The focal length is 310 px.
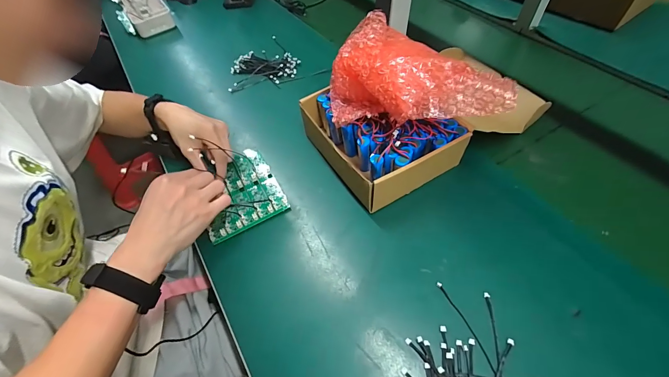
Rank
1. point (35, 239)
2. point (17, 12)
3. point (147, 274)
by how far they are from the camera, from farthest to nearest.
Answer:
point (35, 239)
point (147, 274)
point (17, 12)

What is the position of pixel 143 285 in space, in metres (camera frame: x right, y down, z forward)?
(-0.206, 0.105, 0.333)

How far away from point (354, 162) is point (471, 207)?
18.9 cm

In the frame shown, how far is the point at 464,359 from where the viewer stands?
12.89 inches

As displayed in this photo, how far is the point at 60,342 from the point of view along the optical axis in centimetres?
28.2

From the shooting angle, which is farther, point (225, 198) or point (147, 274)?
point (225, 198)

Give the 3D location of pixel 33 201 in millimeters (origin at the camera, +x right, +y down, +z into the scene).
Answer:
(-359, 16, 369)

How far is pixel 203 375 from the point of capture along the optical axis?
0.488 meters

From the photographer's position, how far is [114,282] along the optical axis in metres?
0.316

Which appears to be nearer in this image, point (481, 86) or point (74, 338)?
point (74, 338)

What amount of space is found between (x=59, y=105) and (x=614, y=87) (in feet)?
3.519

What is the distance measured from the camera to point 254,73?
65.8cm

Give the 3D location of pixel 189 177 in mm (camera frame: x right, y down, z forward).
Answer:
(-182, -13, 389)

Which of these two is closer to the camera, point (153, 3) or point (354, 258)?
point (354, 258)

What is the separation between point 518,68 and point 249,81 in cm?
68.1

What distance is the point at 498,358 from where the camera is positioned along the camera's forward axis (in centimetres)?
32.7

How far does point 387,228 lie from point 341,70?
228 millimetres

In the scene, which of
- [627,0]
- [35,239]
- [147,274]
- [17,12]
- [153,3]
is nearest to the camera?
[17,12]

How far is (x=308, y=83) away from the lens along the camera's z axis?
0.668 metres

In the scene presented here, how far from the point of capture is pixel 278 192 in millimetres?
477

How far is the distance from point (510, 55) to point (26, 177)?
981 millimetres

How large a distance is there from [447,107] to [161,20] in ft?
2.715

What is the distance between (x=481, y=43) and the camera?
2.835 feet
